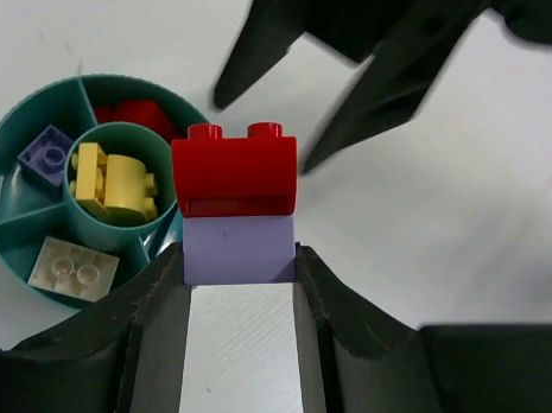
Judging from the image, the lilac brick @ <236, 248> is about 3.1 centimetres long.
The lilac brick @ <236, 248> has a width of 1.9 centimetres.
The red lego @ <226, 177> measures 3.1 centimetres across.
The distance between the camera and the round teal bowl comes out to 25.2 centimetres.
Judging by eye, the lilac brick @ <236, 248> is 13.0 centimetres from the camera.
